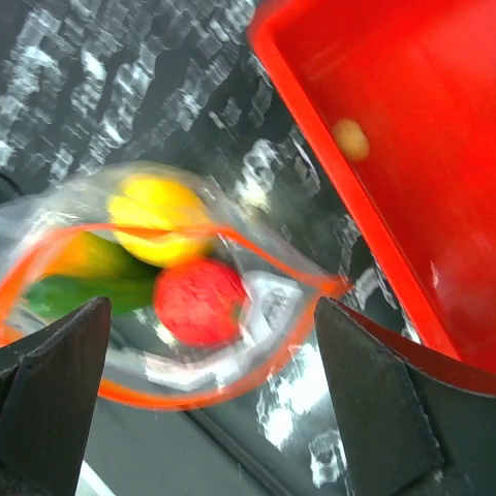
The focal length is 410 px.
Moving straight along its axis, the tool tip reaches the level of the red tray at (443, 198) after 13.8 cm.
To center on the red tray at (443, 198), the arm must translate right.
